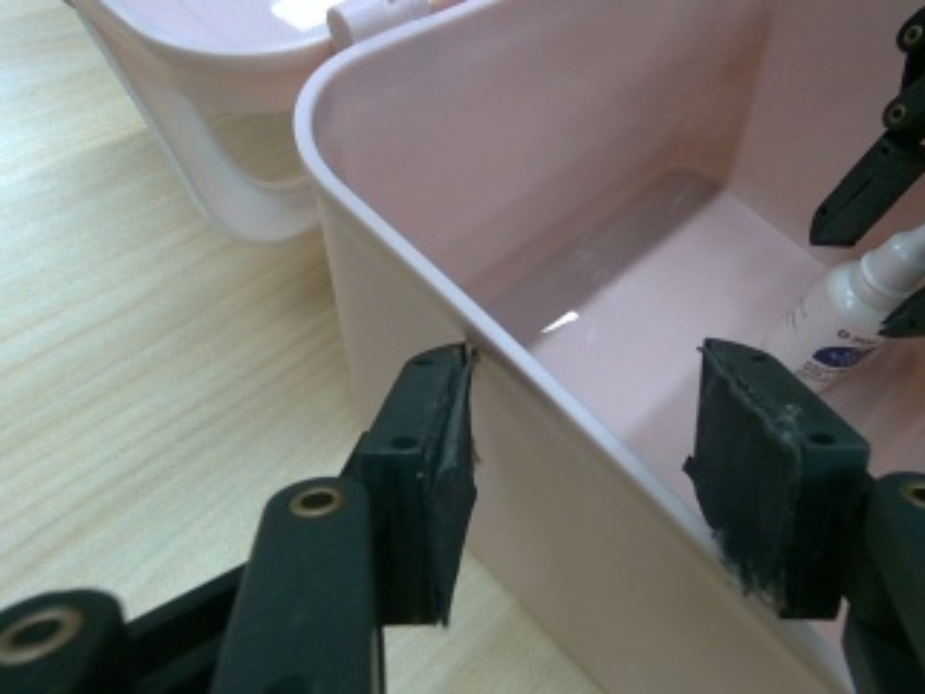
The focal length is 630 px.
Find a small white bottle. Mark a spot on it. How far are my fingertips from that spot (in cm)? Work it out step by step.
Where the fingertips would meet: at (590, 389), depth: about 11.4 cm
Small white bottle: at (851, 310), depth: about 21.1 cm
Forward = object depth - fingertip depth = 21.1 - 11.4 = 9.7 cm
Right of the fingertips: about 9.6 cm
Down from the fingertips: about -2.0 cm
Straight-line distance = sqrt(forward^2 + right^2 + down^2) = sqrt(9.7^2 + 9.6^2 + (-2.0)^2) = 13.8 cm
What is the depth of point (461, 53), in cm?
13.1
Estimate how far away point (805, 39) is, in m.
0.240
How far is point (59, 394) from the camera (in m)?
0.200
